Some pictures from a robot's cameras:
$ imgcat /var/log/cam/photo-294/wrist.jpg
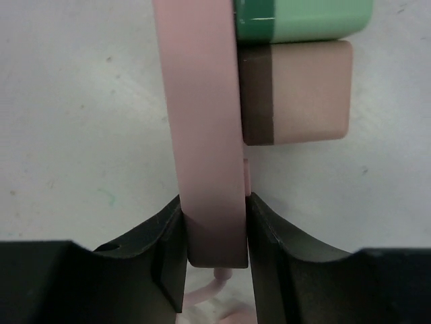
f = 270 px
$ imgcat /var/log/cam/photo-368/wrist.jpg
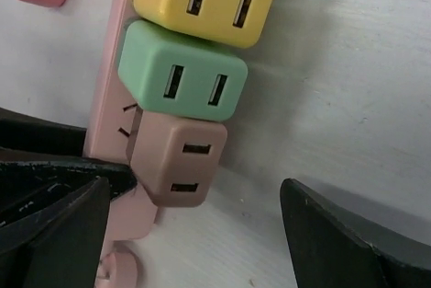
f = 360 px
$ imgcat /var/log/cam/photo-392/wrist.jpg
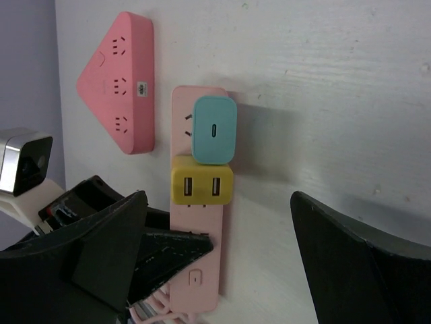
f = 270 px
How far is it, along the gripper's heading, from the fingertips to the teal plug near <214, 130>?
3.9cm

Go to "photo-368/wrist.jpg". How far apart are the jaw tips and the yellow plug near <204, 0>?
7.2cm

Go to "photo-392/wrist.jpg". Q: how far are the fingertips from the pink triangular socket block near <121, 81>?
20.7cm

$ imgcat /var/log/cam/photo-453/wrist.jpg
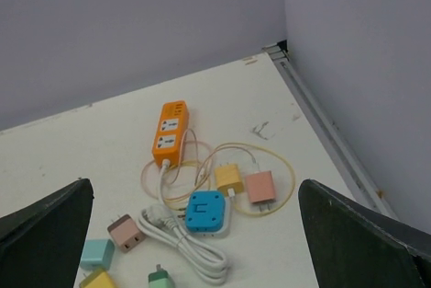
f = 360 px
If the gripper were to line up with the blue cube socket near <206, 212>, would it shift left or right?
right

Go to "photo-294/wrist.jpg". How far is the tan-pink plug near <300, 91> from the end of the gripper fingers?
7.3cm

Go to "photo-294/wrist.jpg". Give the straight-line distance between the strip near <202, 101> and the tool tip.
6.6cm

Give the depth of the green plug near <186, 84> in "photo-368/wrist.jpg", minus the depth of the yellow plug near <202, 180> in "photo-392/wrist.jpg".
-4.3cm

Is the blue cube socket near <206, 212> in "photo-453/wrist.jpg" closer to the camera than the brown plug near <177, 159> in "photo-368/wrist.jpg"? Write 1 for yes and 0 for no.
0

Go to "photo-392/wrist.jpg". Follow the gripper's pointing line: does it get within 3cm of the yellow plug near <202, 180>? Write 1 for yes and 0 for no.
1

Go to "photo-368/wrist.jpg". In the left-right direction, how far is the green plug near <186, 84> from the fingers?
0.3cm left

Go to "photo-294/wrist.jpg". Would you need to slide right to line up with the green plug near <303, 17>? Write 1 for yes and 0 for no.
1

